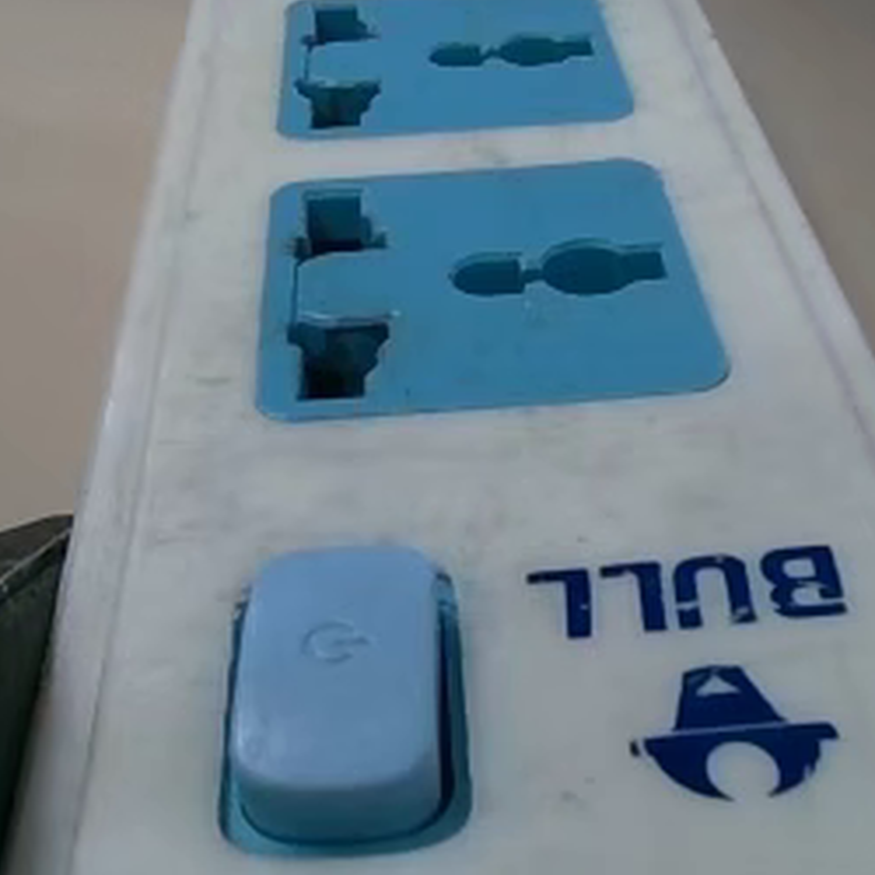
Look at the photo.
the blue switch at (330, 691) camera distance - 68 mm
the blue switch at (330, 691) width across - 12 mm
